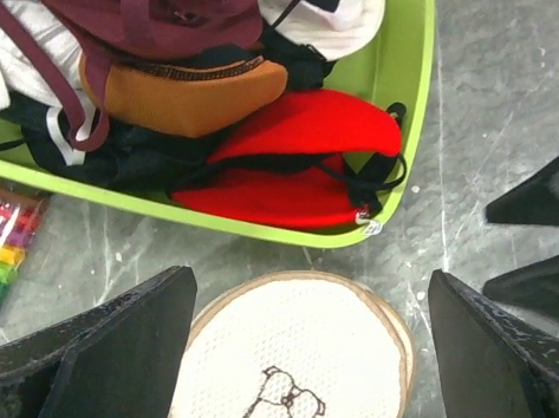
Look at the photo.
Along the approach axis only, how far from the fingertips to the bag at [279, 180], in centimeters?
18.7 centimeters
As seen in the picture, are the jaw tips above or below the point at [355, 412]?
Above
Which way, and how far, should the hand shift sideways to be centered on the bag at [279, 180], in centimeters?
Left by 3.6 centimeters
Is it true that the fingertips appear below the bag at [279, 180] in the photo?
Yes
